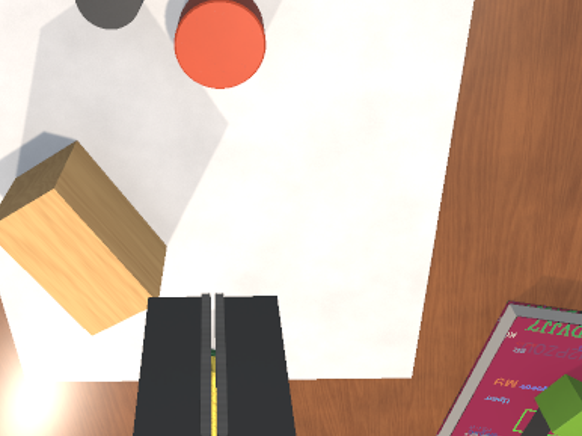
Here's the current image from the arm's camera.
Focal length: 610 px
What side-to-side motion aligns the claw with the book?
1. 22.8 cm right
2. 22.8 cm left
1. 22.8 cm right
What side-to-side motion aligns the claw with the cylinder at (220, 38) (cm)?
0.6 cm right
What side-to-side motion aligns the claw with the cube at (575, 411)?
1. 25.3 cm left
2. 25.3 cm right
2. 25.3 cm right
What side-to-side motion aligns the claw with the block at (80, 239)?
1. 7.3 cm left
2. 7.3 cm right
1. 7.3 cm left
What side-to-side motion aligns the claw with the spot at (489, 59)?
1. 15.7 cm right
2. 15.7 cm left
1. 15.7 cm right
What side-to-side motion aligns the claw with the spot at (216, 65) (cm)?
0.4 cm right
